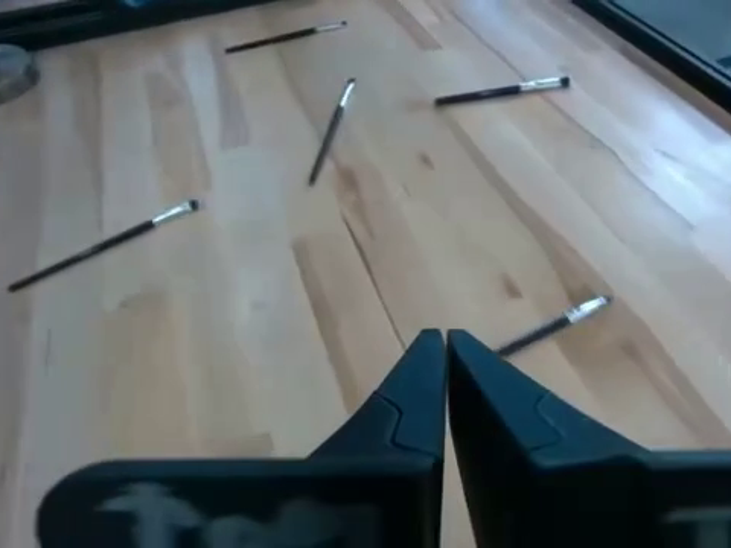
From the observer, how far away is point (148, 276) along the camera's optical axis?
1.190 ft

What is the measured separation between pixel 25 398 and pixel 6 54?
430mm

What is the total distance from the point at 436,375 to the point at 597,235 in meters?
0.311

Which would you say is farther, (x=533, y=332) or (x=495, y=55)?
(x=495, y=55)

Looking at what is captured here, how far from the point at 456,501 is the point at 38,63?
0.631m

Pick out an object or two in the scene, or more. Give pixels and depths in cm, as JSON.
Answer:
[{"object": "brush", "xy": [553, 323], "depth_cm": 30.5}]

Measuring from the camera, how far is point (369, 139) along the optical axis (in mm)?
439

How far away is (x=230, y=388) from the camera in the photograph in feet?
0.987

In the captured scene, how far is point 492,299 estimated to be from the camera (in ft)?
1.054

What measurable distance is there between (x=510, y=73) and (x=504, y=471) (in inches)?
19.36

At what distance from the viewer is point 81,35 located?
59.8cm

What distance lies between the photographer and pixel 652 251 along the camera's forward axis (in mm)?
332

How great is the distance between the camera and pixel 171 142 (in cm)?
46.0

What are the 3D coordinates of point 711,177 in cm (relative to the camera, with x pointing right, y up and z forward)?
(27.5, 7.7, 37.0)

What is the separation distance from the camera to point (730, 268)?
1.037 feet

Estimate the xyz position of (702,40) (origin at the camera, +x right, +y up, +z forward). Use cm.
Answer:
(145.8, 101.2, 201.0)

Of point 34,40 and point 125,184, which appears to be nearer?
point 125,184

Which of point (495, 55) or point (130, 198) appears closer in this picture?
point (130, 198)
